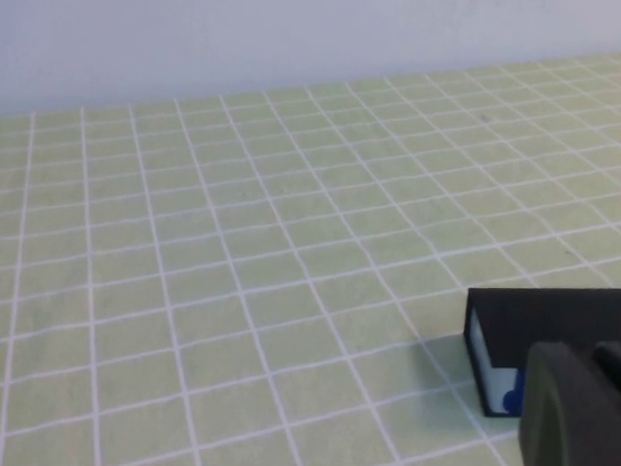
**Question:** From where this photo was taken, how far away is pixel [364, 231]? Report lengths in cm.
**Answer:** 52.5cm

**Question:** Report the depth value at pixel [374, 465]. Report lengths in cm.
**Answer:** 33.6cm

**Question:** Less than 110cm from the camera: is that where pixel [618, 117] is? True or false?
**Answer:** true

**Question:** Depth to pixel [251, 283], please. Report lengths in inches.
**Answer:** 18.6in

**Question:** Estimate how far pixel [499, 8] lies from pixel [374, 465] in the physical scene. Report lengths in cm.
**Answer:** 63.5cm

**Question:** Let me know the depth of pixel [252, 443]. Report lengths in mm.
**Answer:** 352mm

